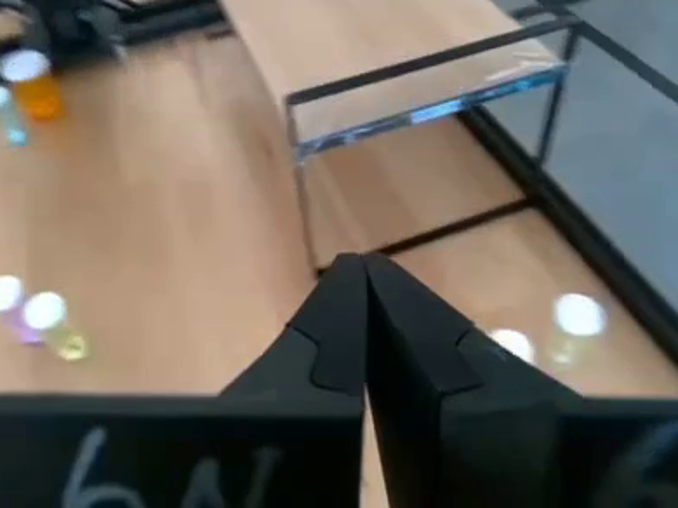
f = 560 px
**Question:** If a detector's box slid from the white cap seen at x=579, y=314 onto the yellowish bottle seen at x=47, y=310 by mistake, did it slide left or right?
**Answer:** left

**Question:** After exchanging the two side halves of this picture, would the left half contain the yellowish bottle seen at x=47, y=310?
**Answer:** no

